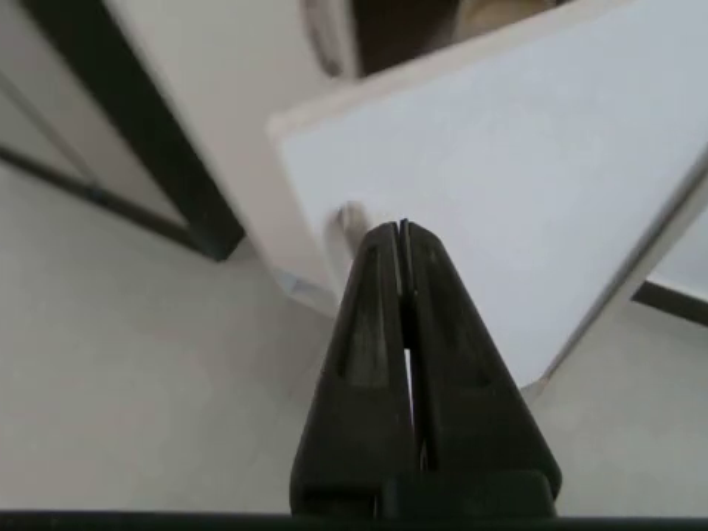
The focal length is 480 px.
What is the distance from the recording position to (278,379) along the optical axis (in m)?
1.04

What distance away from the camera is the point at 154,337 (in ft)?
3.74

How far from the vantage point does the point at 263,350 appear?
1.08 m

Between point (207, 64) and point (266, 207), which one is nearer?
point (207, 64)

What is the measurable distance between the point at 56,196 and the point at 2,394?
55.2 centimetres

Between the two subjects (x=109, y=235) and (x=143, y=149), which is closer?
(x=143, y=149)

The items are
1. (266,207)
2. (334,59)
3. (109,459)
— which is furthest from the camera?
(109,459)

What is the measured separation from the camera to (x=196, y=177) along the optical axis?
1024 millimetres

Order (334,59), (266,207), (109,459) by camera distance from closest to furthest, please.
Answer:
(334,59), (266,207), (109,459)

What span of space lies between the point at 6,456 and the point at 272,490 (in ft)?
2.02

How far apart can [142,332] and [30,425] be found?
1.010ft

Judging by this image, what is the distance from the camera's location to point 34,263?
1297 mm

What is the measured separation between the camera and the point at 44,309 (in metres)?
1.23

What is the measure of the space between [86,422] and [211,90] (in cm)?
88.6

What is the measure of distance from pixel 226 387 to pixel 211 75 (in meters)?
0.73

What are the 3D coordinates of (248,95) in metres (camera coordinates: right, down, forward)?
(-0.107, -0.174, 0.492)

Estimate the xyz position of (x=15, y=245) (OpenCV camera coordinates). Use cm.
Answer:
(-92.9, -5.5, 133.7)

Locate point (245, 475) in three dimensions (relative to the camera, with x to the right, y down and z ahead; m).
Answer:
(-0.215, 0.418, 0.962)

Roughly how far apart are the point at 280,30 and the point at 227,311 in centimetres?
83.6

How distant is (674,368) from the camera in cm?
91.6

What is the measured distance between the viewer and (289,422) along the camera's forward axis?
99.6 cm

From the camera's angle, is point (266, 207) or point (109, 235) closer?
point (266, 207)

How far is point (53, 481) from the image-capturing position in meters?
1.02
